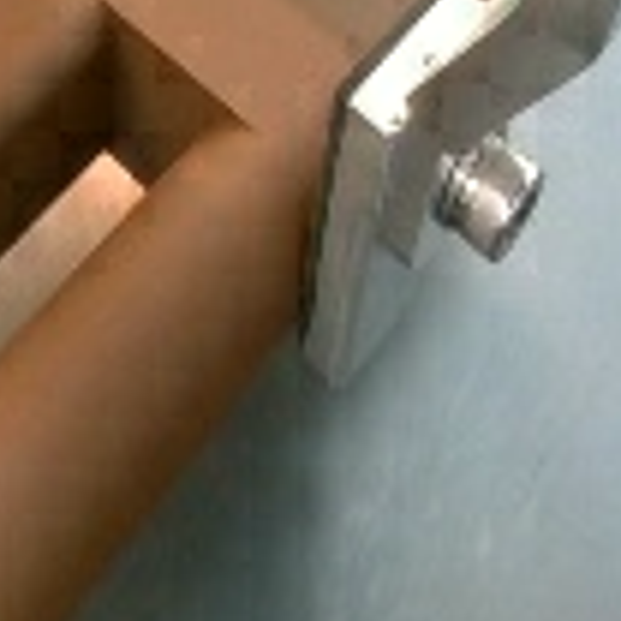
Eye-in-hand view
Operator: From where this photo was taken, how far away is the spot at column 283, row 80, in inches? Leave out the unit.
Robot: 5.3
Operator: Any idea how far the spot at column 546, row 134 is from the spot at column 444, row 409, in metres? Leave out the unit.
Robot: 0.062
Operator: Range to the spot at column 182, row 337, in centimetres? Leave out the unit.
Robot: 11.7
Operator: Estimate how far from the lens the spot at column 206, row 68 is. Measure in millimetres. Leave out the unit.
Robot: 134
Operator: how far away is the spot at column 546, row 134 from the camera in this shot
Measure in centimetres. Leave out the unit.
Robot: 21.2
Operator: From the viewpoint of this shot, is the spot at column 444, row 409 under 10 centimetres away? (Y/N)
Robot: N
